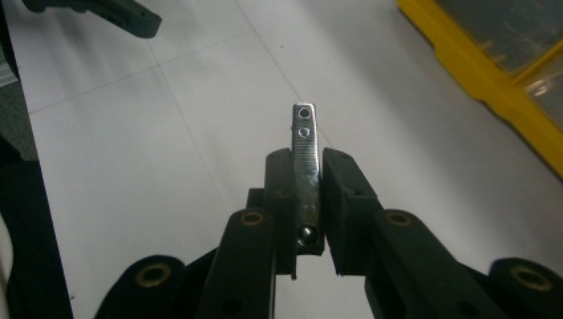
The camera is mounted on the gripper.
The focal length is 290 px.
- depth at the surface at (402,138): 23 centimetres
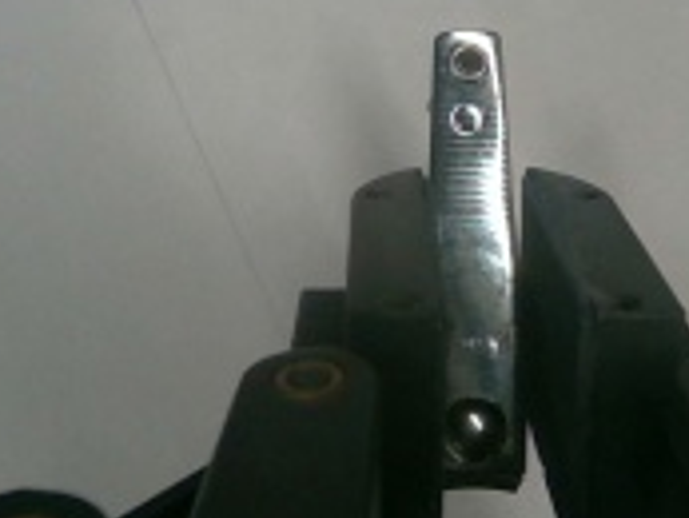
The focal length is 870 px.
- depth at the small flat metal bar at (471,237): 9 centimetres
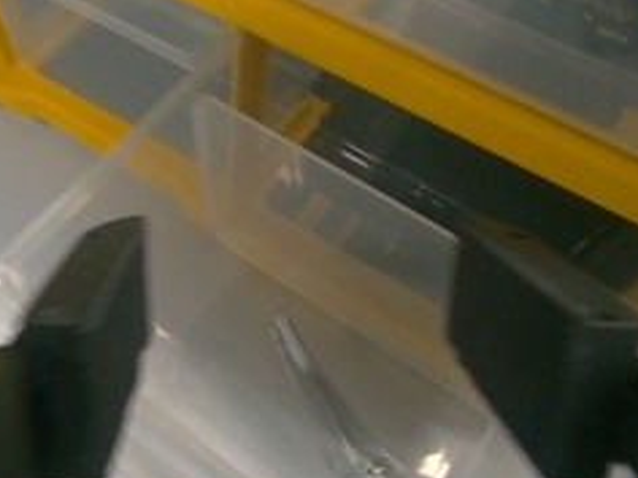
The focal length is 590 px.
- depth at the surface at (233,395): 21 centimetres
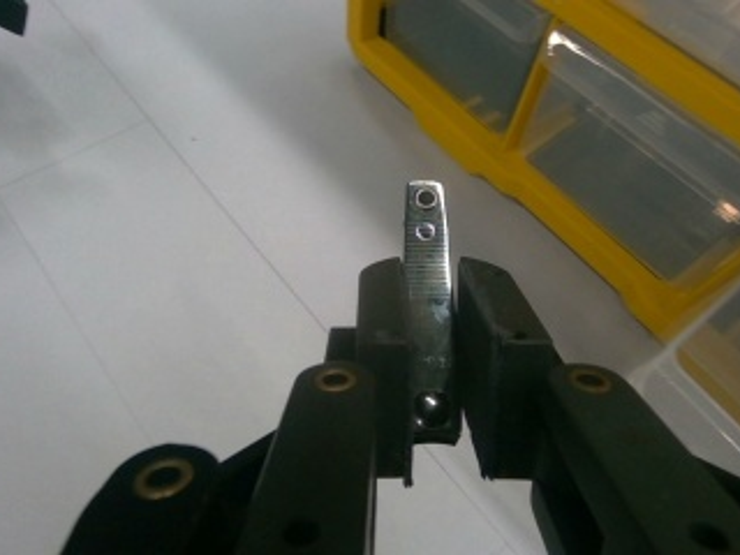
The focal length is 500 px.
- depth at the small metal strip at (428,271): 9 centimetres
